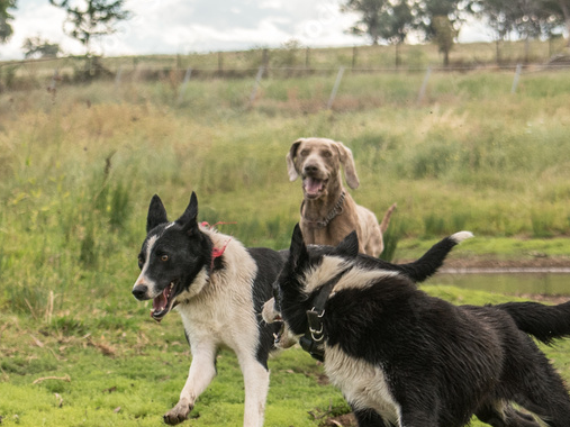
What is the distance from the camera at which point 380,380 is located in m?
5.07

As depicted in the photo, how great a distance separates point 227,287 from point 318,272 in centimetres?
137

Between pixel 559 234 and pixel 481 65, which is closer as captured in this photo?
pixel 559 234

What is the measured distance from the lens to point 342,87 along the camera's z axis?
3593 centimetres

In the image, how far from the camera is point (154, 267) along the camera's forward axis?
20.7 feet

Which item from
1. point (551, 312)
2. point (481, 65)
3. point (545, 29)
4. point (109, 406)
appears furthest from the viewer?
point (545, 29)

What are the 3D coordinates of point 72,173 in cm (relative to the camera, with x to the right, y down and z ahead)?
(-331, -62, 1464)

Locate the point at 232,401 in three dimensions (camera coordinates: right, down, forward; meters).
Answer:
(-0.42, 1.49, 7.48)

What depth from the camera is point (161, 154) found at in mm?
22023

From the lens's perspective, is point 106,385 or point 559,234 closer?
point 106,385

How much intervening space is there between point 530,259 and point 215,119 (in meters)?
14.3

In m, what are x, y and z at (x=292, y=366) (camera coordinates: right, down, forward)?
(0.07, 1.47, 9.10)

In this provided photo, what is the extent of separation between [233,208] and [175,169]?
216 centimetres

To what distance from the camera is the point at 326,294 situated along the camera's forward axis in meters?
5.22

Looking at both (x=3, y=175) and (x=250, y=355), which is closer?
(x=250, y=355)

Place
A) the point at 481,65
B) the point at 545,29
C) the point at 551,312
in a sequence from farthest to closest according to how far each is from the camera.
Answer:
the point at 545,29 > the point at 481,65 > the point at 551,312

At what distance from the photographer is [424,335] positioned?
5.11m

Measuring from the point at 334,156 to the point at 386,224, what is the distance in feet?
5.49

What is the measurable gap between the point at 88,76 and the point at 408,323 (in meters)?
35.9

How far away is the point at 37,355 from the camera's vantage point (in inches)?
334

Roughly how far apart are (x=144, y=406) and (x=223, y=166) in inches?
608

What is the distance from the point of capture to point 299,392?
8.05m

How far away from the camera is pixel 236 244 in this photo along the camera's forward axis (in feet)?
23.2
